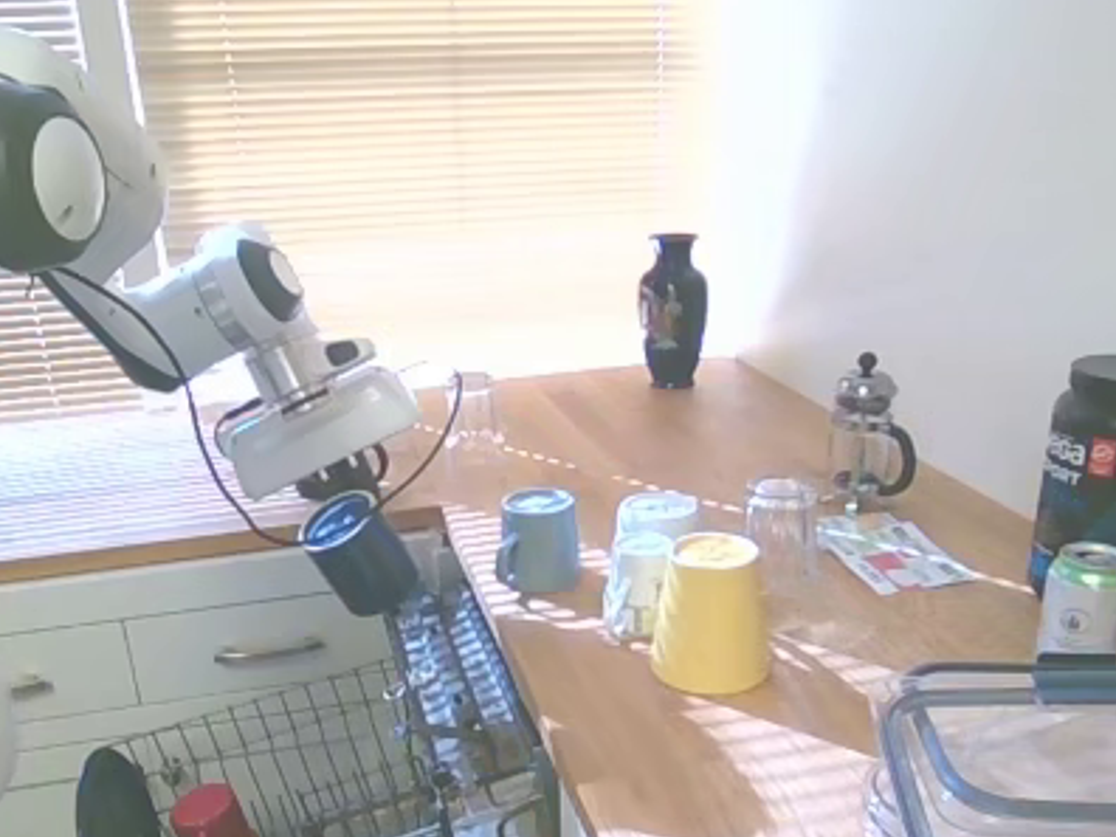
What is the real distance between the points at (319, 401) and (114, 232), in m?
0.339
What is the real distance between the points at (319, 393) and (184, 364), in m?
0.140
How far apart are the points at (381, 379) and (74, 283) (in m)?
0.328
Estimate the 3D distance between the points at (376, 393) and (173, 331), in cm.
20.9
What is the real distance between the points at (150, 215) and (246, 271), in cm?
18.2
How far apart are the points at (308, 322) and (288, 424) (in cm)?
10.3
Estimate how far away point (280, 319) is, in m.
1.010
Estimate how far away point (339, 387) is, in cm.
109.6
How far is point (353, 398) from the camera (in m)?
1.105
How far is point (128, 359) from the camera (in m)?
0.990
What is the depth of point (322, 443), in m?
1.110
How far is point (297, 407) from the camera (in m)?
1.095
